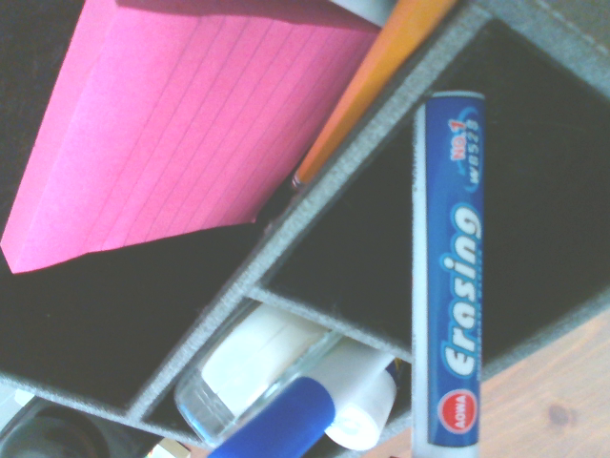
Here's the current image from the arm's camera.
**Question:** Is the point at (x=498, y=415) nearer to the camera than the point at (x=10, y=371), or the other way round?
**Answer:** point at (x=10, y=371)

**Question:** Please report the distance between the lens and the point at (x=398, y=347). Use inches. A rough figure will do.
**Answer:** 6

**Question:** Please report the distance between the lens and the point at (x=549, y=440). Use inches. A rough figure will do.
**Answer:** 10

